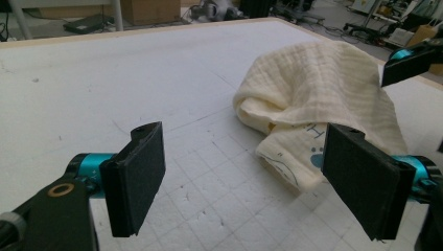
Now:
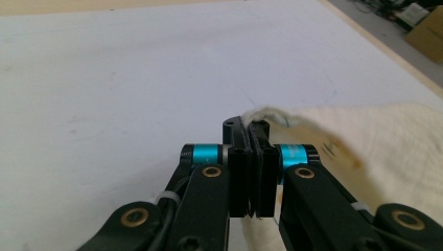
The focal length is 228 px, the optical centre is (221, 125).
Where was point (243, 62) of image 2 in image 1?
[213, 56]
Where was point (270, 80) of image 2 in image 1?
[234, 64]
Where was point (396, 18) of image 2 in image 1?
[385, 43]
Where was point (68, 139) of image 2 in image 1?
[86, 95]
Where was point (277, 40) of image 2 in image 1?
[242, 44]
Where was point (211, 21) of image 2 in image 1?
[189, 37]
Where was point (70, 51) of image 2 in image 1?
[89, 57]
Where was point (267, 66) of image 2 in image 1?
[232, 57]
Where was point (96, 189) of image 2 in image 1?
[103, 116]
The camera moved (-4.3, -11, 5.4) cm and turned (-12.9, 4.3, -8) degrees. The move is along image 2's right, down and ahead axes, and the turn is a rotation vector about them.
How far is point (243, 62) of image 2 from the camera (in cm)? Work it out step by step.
Match in image 1: (213, 56)
Lens distortion: small
Corrected for the turn = (213, 56) rotated by (12.9, -4.3, 8) degrees = (209, -7)
Parallax in y = -7 - 62 = -69 px
Pixels from centre = -7 - 125 = -132 px
Depth = (focal length * move down - pixels from centre * move ahead) / parallax = (228 * (-11) - (-132) * 5.4) / (-69) = (-2508 - (-712.8)) / (-69) = -1795.2 / (-69) = 26.0 cm
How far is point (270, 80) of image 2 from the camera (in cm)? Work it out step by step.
Match in image 1: (234, 64)
Lens distortion: small
Corrected for the turn = (234, 64) rotated by (12.9, -4.3, 8) degrees = (230, 6)
Parallax in y = 6 - 80 = -74 px
Pixels from centre = 6 - 125 = -119 px
Depth = (focal length * move down - pixels from centre * move ahead) / parallax = (228 * (-11) - (-119) * 5.4) / (-74) = (-2508 - (-642.6)) / (-74) = -1865.4 / (-74) = 25.2 cm
